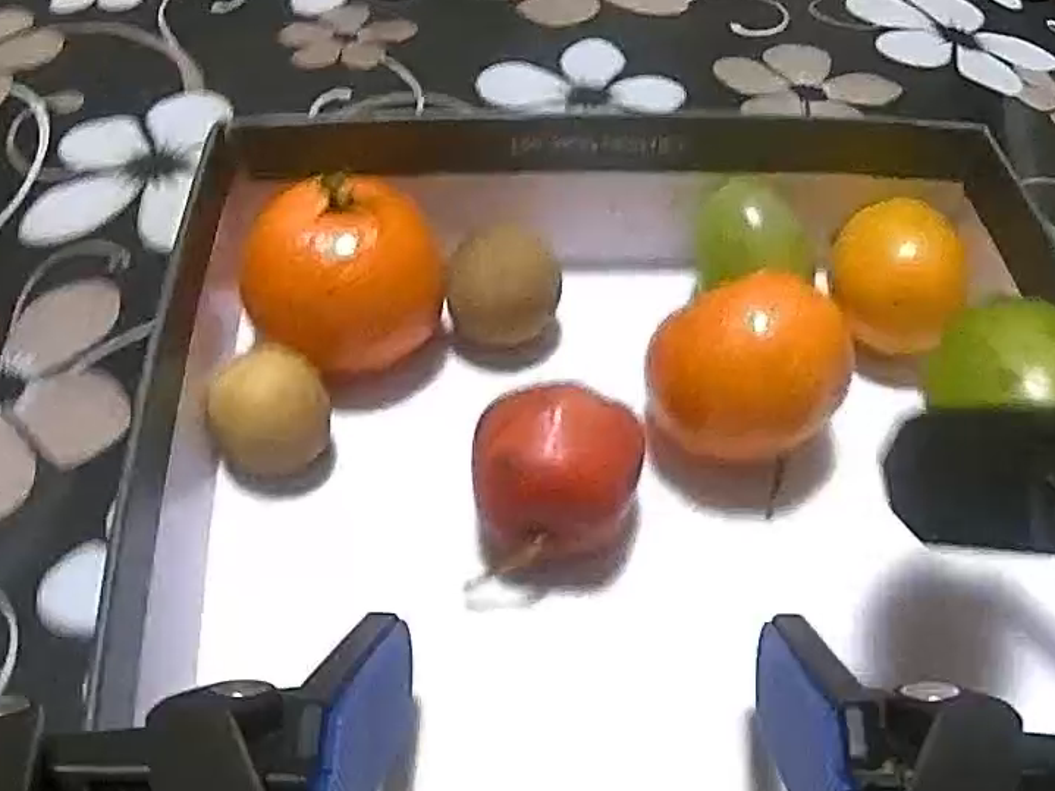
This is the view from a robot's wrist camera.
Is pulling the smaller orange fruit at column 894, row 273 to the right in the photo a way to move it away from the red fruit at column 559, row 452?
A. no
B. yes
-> B.
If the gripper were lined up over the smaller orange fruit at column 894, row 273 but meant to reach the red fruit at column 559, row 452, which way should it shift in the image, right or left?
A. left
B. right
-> A.
